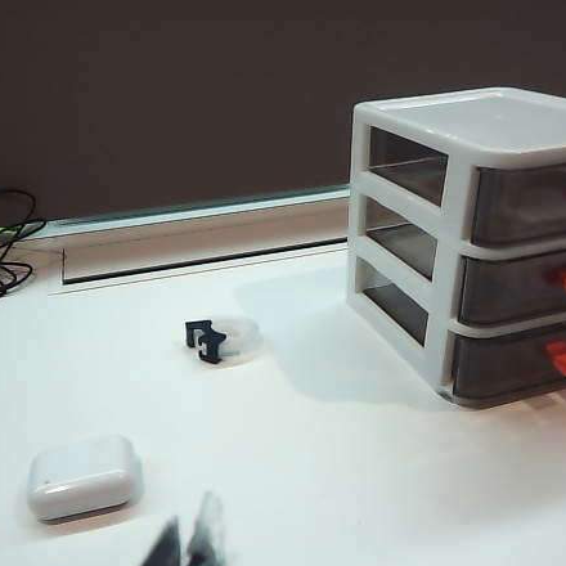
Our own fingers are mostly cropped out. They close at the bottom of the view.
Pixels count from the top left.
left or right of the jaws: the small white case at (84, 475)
Left
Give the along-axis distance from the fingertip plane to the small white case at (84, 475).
6.3 inches
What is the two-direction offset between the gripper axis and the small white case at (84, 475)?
Left by 3.0 inches, then down by 5.6 inches
